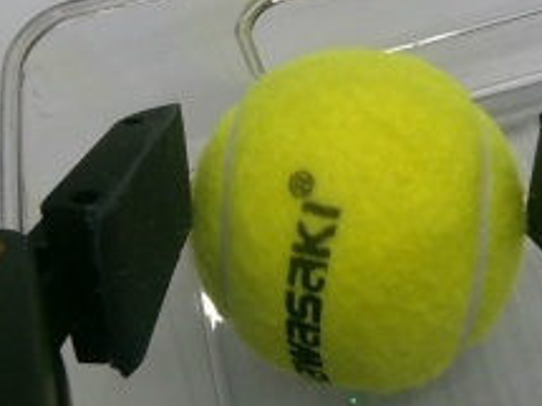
**Question:** Say how far point <165, 230> is from the yellow tennis ball at <359, 218>. In centimeters, please.
**Answer:** 3

**Question:** Say how far point <311, 392> is from point <525, 1>. In centimeters, please.
**Answer:** 13

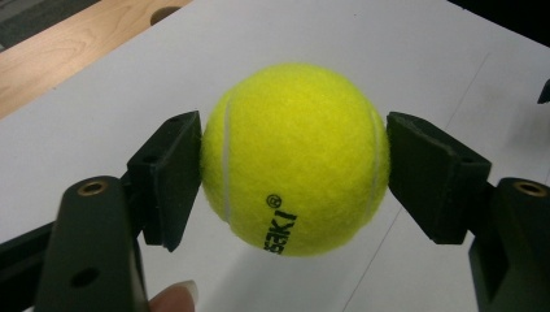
**Question:** Say how far the ball at <295, 159> is from point <26, 111>. In centimeters, please.
**Answer:** 27

**Question:** Say how far point <70, 74> is from point <375, 181>. In centimeters, please.
**Answer:** 32

